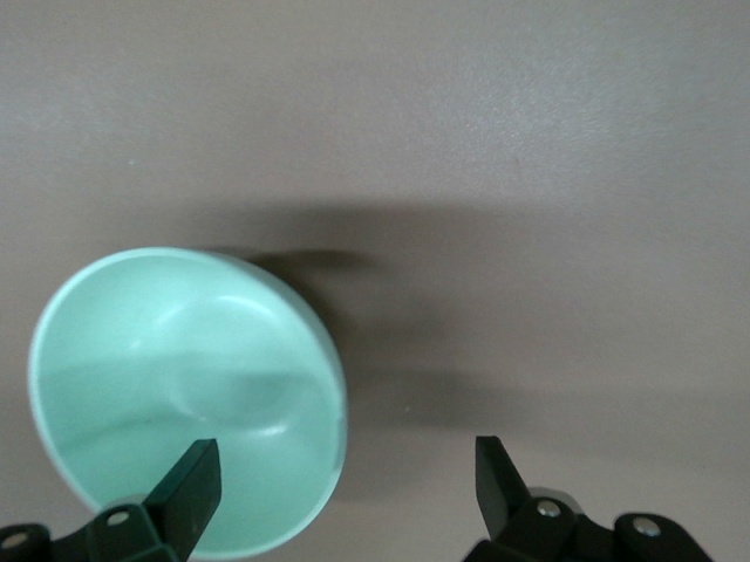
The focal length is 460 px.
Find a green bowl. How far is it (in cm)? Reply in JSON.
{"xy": [177, 386], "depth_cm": 23.2}
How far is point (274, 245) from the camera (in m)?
0.211
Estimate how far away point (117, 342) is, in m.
0.212
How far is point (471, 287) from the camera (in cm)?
20.1
